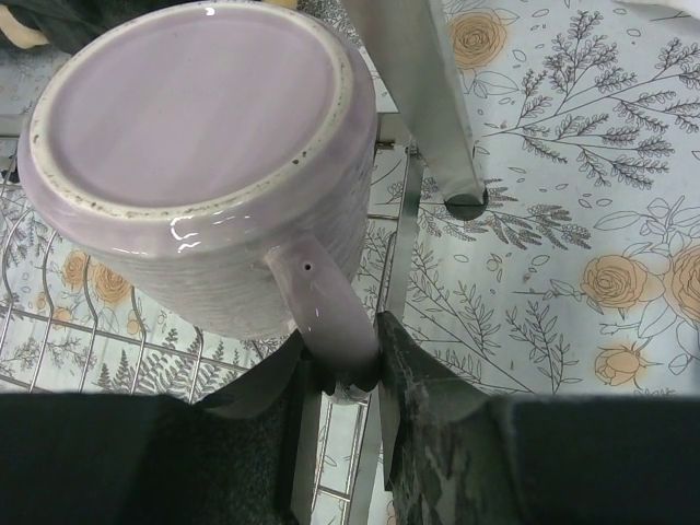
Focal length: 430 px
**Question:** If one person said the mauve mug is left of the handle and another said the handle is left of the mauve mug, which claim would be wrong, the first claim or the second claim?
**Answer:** The second claim.

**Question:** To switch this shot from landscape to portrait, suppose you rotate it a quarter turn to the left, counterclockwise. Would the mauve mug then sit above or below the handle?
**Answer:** Below.

